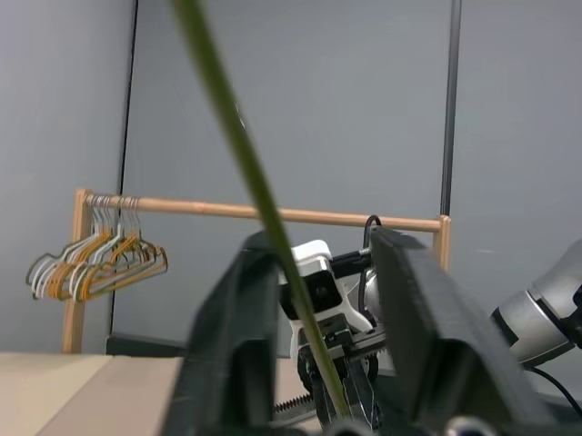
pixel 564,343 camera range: 33.4 cm
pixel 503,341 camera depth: 6.3 cm
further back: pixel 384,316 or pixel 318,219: pixel 318,219
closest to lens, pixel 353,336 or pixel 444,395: pixel 444,395
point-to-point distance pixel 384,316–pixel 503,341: 2.7 cm
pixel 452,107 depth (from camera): 133.8 cm
